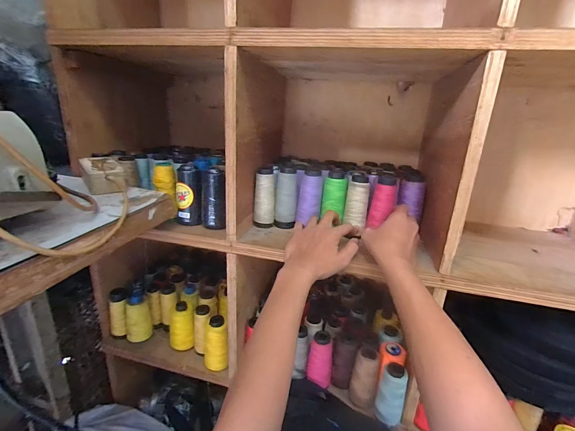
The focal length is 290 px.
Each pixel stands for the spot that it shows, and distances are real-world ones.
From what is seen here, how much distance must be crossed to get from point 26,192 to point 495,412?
496mm

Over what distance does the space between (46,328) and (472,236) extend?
2.889 feet

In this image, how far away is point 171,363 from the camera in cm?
62.9

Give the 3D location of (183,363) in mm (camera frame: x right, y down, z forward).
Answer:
(-222, 318, 628)

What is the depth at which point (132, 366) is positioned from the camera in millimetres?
752

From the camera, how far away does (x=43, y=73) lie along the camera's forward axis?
23.06 inches

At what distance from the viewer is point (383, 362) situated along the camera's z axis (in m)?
0.55

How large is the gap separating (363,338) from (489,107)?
0.46 meters

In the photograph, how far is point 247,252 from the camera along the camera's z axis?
0.51 meters

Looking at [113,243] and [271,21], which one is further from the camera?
[271,21]

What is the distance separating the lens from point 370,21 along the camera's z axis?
0.64 meters

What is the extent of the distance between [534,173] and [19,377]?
1.23 metres

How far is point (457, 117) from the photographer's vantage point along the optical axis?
17.43 inches

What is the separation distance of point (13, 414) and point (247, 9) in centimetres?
91.2

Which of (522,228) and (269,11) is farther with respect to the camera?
(522,228)

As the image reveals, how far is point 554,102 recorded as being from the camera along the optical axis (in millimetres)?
600

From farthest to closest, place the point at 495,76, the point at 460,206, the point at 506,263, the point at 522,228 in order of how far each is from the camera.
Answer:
1. the point at 522,228
2. the point at 506,263
3. the point at 460,206
4. the point at 495,76

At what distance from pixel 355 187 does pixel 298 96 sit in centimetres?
31.9

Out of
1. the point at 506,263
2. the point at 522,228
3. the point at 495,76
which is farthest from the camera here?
the point at 522,228

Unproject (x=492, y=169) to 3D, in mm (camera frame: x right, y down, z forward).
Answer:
(475, -107, 679)

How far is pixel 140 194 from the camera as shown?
19.85 inches

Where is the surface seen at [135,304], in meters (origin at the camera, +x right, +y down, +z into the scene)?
(-0.343, 0.201, 0.663)

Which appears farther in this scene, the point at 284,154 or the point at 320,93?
the point at 284,154
